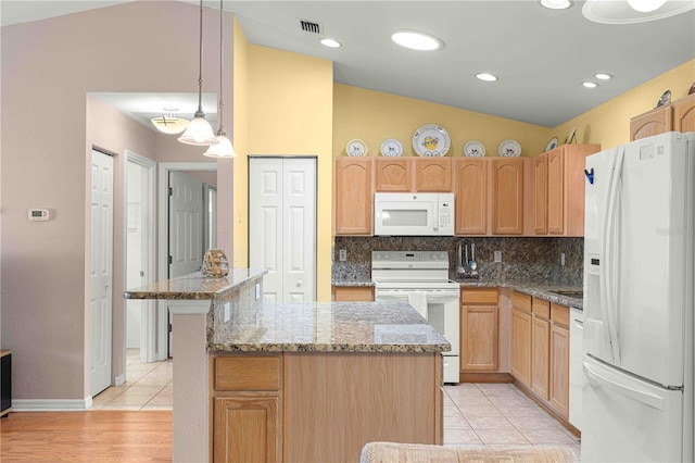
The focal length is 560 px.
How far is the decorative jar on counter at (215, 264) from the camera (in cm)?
296.3
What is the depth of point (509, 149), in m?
5.61
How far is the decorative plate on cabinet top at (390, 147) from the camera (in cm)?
555.5
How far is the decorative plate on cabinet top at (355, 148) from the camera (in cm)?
550.0
